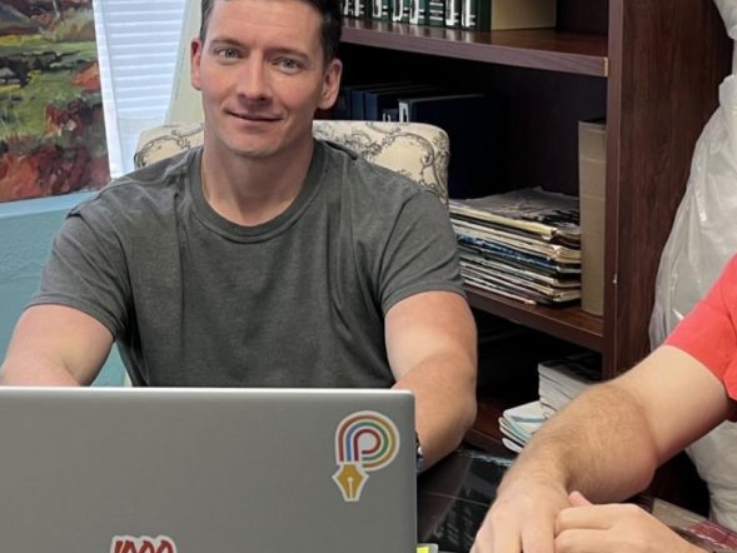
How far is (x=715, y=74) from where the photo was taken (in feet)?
6.90

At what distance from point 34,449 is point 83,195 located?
2204 mm

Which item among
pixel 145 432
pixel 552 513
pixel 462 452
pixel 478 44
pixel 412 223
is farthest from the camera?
pixel 478 44

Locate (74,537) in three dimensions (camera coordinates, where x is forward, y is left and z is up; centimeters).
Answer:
(87, 19, -17)

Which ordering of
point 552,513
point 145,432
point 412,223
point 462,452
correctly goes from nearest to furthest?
point 145,432, point 552,513, point 462,452, point 412,223

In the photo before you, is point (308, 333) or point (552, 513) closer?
point (552, 513)

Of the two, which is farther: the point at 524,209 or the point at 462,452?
the point at 524,209

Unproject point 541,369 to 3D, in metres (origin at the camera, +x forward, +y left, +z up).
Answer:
(2.44, -0.34, -0.18)

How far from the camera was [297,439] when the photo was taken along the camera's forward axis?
2.70 feet

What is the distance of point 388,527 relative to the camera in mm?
841

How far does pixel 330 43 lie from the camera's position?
1866mm

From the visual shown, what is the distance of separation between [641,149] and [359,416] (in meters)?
1.36

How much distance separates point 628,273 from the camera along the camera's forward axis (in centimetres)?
209

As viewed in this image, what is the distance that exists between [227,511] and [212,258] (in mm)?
988

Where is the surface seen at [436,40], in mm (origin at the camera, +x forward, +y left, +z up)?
(2407, -130, 455)

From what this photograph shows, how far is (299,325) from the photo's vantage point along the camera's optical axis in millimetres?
1819

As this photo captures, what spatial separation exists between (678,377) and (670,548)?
42 cm

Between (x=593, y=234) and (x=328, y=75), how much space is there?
2.10 ft

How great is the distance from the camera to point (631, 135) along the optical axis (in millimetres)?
2042

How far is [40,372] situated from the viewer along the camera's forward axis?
1.61m

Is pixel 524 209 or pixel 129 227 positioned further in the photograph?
pixel 524 209

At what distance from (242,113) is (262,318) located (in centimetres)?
29

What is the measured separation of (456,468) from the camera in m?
1.42
